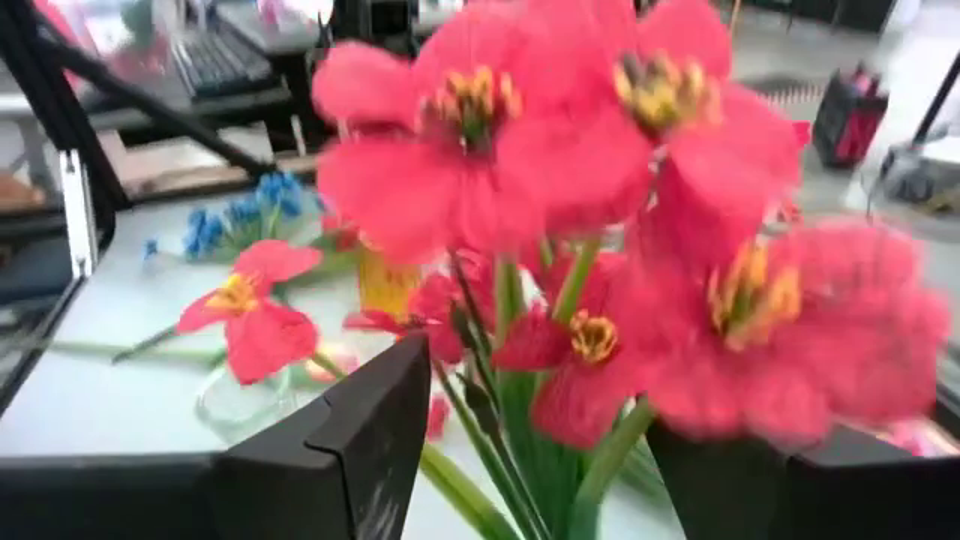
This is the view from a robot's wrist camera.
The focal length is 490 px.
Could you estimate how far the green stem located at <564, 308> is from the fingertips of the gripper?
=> 2.2 centimeters
